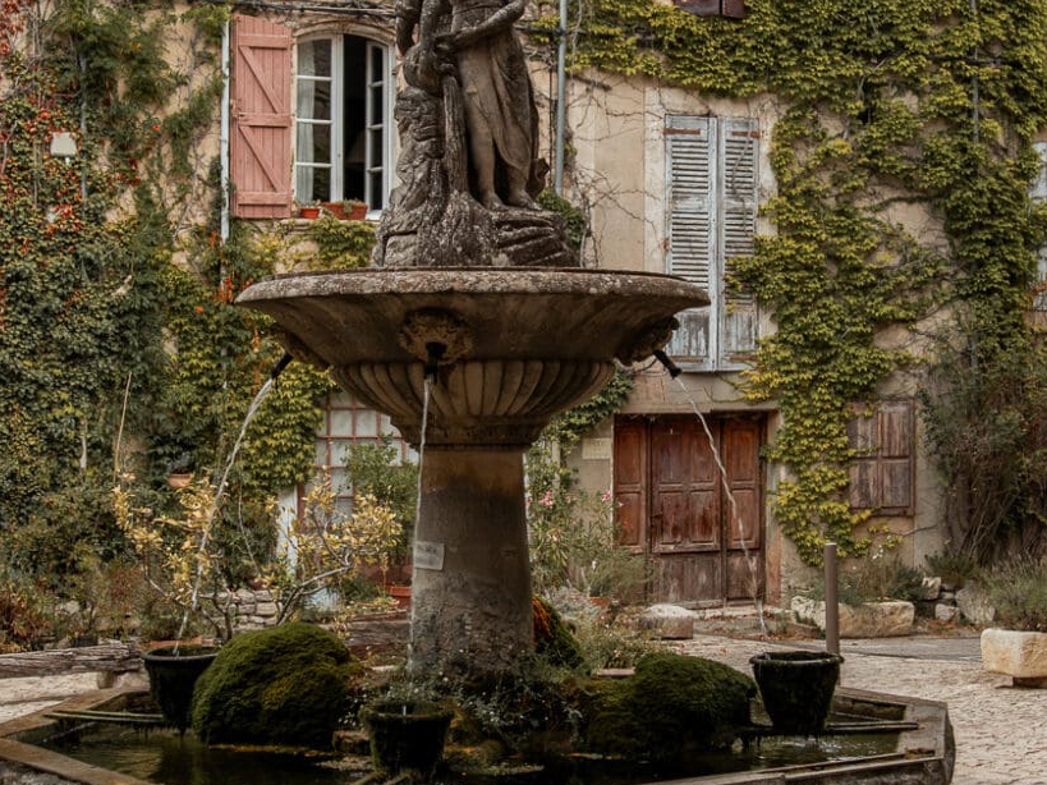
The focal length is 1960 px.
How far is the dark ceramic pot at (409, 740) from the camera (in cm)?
628.1
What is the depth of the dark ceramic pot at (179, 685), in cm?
752.7
